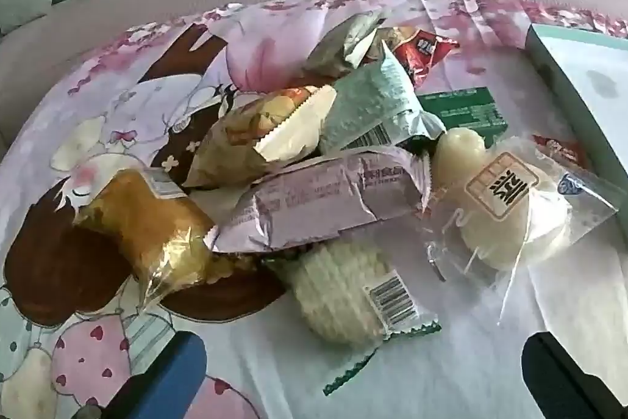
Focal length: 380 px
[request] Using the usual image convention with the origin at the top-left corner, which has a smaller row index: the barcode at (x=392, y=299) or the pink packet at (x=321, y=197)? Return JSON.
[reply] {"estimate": "the pink packet"}
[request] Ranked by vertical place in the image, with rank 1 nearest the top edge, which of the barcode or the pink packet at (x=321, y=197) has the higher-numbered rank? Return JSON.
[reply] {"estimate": "the barcode"}
